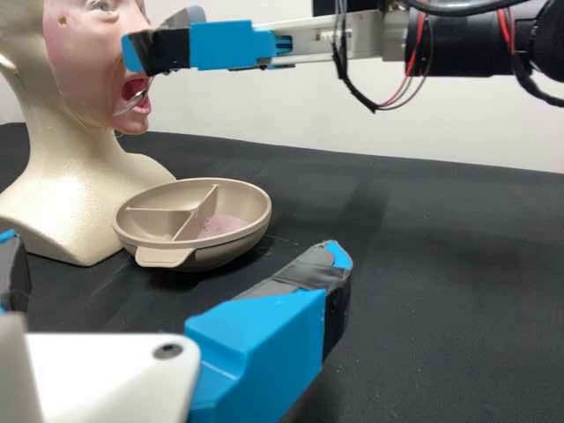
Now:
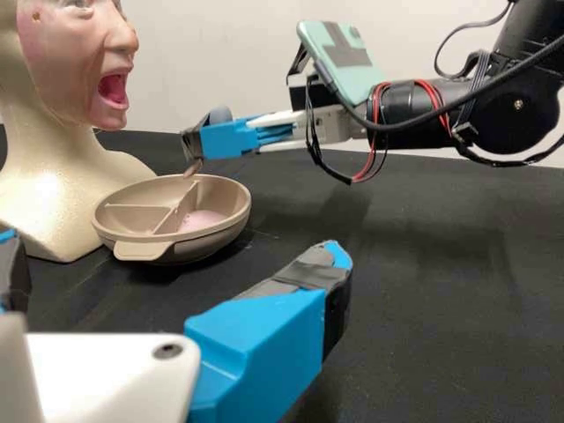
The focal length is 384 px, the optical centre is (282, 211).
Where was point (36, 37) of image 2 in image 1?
[61, 41]
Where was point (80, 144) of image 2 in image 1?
[103, 147]
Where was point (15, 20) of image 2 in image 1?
[41, 24]
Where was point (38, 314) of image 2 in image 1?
[57, 318]
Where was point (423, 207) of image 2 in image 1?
[447, 215]
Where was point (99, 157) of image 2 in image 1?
[120, 160]
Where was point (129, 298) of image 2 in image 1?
[150, 304]
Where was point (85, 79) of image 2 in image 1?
[109, 83]
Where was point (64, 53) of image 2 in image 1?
[89, 57]
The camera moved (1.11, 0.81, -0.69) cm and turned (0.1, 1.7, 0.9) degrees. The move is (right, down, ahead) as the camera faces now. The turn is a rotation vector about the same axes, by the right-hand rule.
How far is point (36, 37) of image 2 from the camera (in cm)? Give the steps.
Match in image 1: (61, 41)
Lens distortion: small
Corrected for the turn = (61, 41) rotated by (-0.1, -1.7, -0.9) degrees = (43, 42)
Parallax in x = 43 − 36 = 7 px, too small to triangulate
Depth ≈ 36.1 cm
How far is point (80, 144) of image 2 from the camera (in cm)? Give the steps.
Match in image 1: (103, 147)
Lens distortion: small
Corrected for the turn = (103, 147) rotated by (-0.1, -1.7, -0.9) degrees = (88, 150)
Parallax in x = 88 − 80 = 8 px, too small to triangulate
Depth ≈ 47.3 cm
